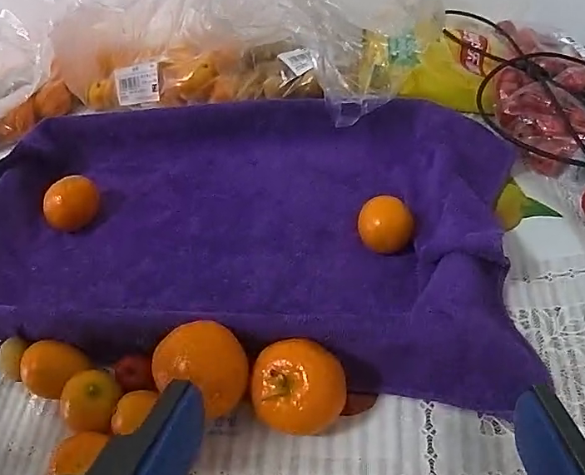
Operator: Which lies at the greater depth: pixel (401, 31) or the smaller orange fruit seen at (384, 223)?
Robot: pixel (401, 31)
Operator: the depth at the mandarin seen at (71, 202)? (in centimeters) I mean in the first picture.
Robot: 33.2
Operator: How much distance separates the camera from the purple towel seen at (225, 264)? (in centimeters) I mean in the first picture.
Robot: 30.9
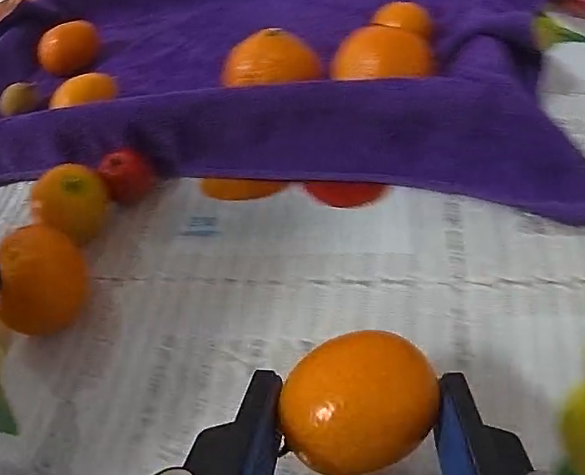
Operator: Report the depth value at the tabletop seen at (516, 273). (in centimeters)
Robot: 16.3
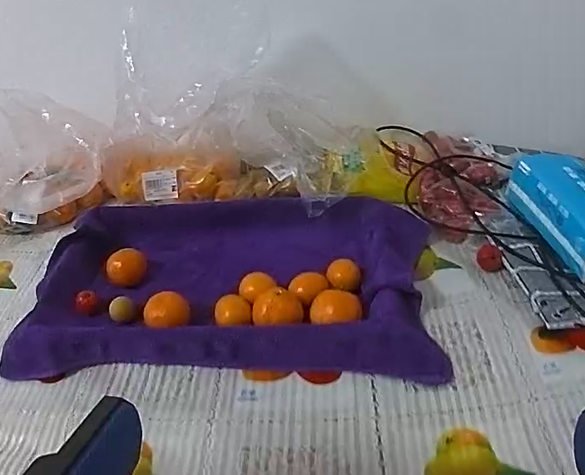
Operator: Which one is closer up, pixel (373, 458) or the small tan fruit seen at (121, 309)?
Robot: pixel (373, 458)
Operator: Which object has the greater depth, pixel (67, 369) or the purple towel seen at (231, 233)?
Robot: purple towel seen at (231, 233)
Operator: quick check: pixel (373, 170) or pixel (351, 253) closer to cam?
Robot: pixel (351, 253)
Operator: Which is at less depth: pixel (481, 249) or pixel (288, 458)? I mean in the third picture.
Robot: pixel (288, 458)
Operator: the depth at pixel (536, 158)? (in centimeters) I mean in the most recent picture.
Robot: 51.5
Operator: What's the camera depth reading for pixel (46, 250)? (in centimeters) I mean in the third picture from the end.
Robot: 33.5
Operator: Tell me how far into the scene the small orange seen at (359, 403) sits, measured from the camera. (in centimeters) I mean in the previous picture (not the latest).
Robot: 9.9
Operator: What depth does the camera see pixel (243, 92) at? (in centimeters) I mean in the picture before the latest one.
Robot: 19.5
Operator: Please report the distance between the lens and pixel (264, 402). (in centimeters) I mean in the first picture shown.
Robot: 21.1
